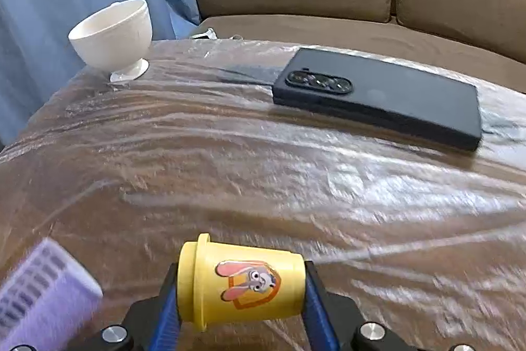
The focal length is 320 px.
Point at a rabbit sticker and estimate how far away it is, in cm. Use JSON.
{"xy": [254, 283], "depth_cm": 9.7}
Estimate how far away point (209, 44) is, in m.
0.317
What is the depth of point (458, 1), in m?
0.944
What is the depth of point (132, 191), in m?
0.206
